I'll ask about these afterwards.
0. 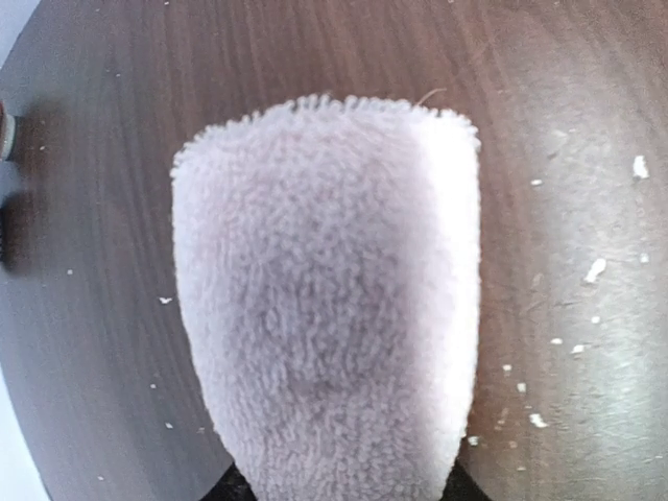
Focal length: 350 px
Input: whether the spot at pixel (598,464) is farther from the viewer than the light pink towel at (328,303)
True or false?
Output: True.
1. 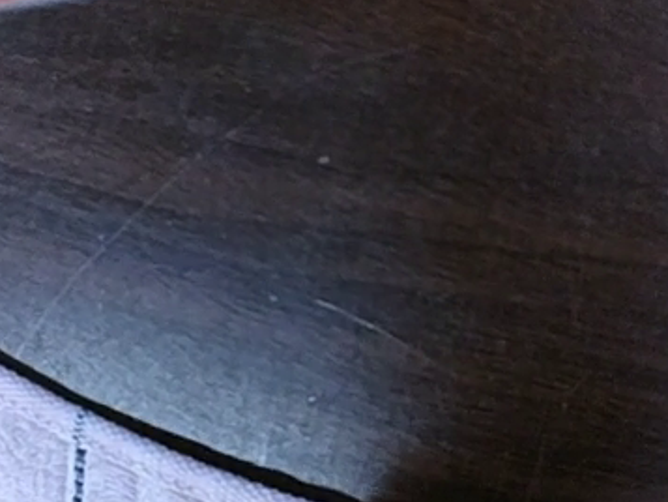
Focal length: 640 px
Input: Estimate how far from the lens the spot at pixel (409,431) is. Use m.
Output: Around 0.091 metres.
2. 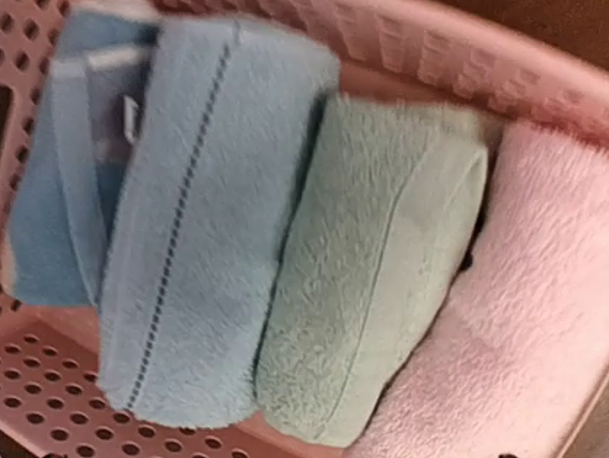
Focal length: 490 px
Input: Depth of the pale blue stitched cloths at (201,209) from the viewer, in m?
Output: Around 0.160 metres.
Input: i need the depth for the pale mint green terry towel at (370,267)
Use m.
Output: Around 0.156 metres.
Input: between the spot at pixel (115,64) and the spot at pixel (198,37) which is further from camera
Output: The spot at pixel (115,64).
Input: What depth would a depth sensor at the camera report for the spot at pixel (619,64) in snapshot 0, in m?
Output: Around 0.070 metres.
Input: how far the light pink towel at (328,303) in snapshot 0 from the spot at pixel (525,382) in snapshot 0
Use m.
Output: Around 0.072 metres.
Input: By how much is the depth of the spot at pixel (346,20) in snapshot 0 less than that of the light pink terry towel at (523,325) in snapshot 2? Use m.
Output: 0.041 metres.
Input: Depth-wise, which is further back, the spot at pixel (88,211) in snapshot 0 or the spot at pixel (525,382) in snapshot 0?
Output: The spot at pixel (88,211) in snapshot 0.
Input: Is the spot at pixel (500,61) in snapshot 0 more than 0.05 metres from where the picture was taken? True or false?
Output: True.
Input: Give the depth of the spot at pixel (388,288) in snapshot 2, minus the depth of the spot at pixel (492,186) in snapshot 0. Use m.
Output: 0.068 metres.
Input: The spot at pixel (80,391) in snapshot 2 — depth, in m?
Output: Around 0.218 metres.
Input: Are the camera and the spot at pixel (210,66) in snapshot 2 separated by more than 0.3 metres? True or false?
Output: False.
